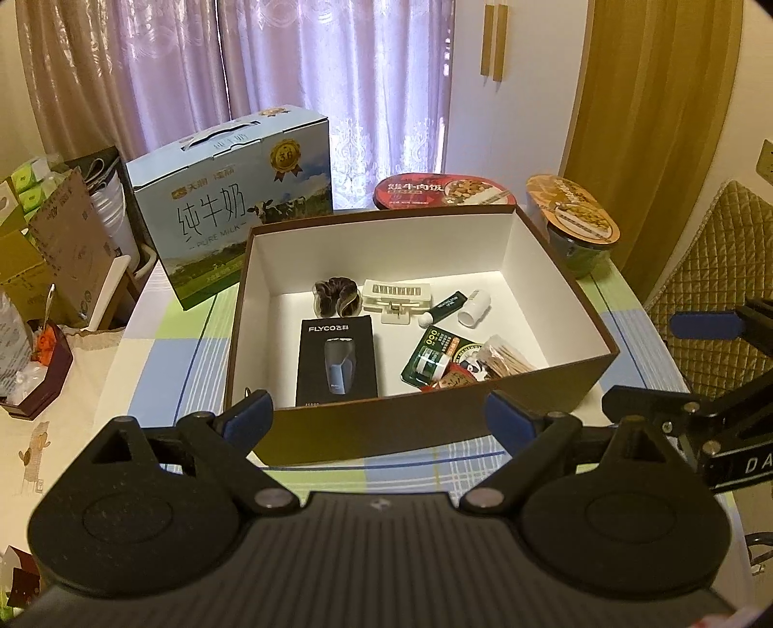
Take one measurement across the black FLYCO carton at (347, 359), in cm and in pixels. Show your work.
True size: about 7.7 cm
Edges: (298, 363), (374, 357)
Size in pixels = sqrt((374 - 298)^2 + (363 - 357)^2) = 76 px
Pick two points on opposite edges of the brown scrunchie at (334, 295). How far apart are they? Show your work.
True size: about 5.6 cm
Edges: (315, 297), (360, 297)
Size in pixels = 360 - 315 = 45 px
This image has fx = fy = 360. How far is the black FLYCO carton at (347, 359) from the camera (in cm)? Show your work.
Depth = focal length * true size / size in pixels = 360 * 7.7 / 76 = 36.5 cm
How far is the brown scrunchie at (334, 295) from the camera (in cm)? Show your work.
Depth = focal length * true size / size in pixels = 360 * 5.6 / 45 = 44.8 cm
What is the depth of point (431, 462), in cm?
33.0
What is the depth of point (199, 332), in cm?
43.8
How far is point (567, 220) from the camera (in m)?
0.463
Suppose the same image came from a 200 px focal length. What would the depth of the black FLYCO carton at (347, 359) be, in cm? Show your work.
Depth = focal length * true size / size in pixels = 200 * 7.7 / 76 = 20.3 cm
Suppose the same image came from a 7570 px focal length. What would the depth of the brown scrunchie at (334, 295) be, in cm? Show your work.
Depth = focal length * true size / size in pixels = 7570 * 5.6 / 45 = 942.0 cm
